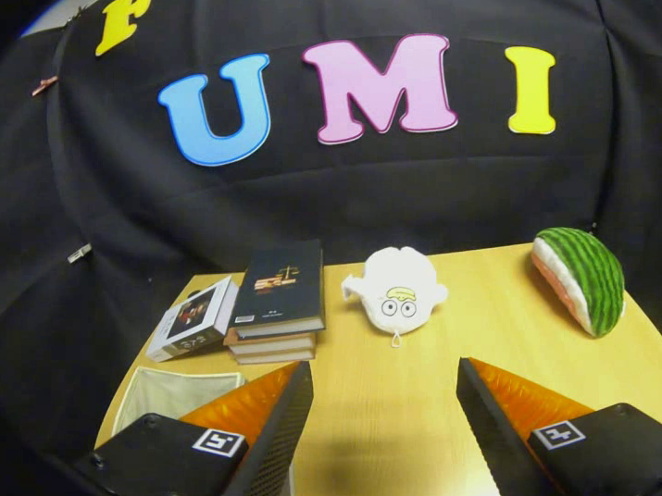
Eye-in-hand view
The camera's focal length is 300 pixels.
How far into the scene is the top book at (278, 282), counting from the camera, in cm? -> It's 57.5 cm away.
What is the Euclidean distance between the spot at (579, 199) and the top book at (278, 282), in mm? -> 918 mm
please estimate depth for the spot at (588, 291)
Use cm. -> Close to 36.6 cm.
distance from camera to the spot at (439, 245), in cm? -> Somewhere near 82.3 cm.
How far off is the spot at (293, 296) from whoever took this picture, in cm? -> 52.7 cm.
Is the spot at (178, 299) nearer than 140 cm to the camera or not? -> Yep
